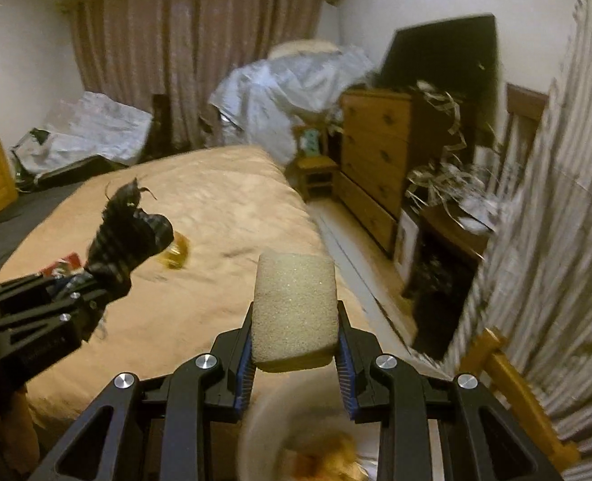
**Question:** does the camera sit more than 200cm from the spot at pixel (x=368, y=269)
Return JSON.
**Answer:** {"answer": false}

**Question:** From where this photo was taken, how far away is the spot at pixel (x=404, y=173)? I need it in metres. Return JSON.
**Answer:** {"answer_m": 1.121}

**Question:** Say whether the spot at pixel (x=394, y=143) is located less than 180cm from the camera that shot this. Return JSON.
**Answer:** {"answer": true}

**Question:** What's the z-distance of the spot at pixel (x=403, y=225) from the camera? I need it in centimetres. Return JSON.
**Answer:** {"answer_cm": 119.8}

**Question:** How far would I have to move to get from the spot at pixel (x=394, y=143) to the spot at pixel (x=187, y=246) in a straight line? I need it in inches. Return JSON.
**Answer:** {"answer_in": 39.8}

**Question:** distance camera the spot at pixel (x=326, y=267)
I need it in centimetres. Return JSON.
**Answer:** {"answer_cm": 11.4}

